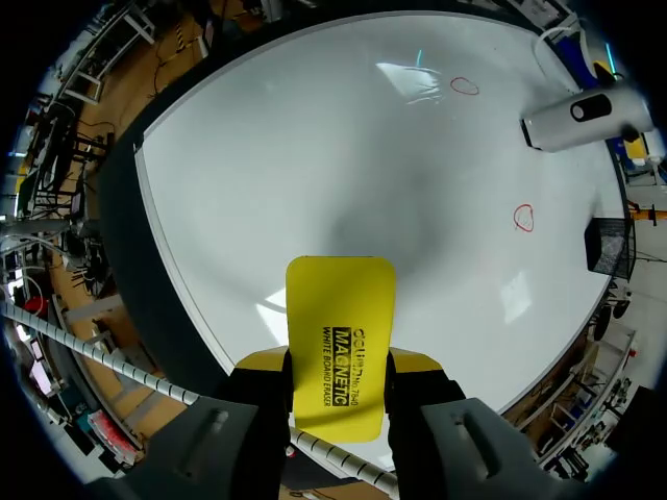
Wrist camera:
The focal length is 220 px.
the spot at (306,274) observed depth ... 8.6 centimeters
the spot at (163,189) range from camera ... 17.1 centimeters
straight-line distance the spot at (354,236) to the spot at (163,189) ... 20.9 centimeters
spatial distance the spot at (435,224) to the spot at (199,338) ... 25.6 centimeters
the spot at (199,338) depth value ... 18.5 centimeters
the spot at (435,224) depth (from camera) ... 17.5 centimeters
